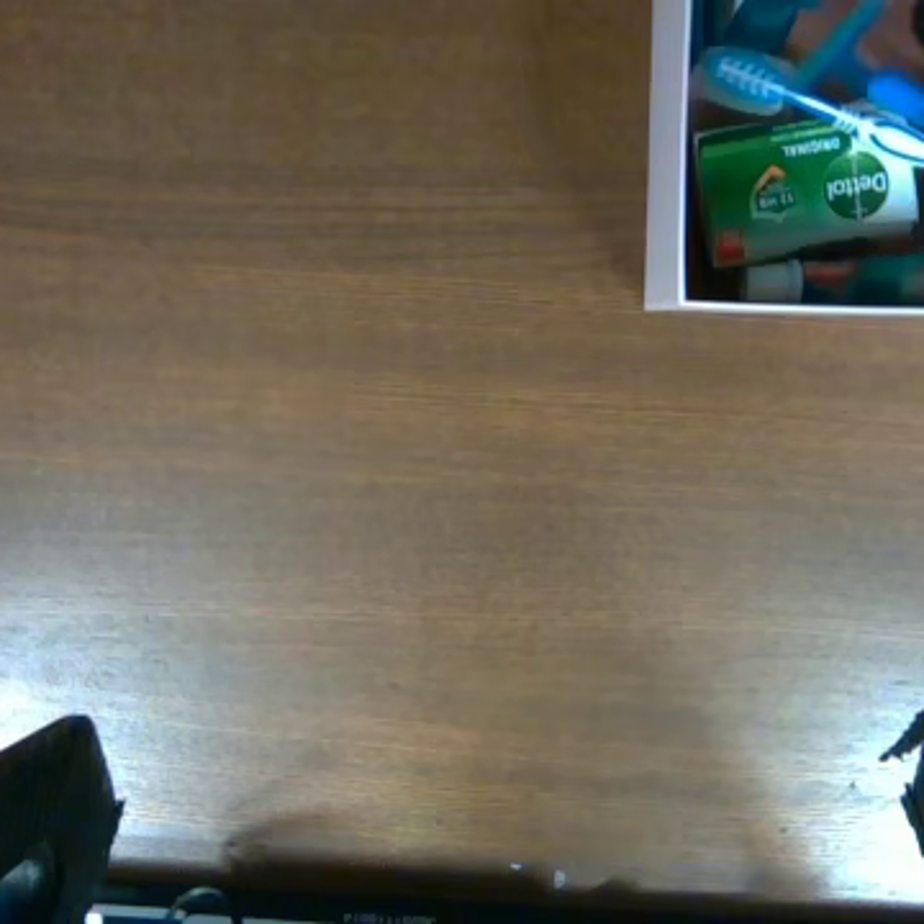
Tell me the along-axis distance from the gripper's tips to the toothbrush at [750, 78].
Something like 30.1cm.
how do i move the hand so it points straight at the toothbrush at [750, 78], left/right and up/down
Move the gripper 9.4cm right and 6.4cm up.
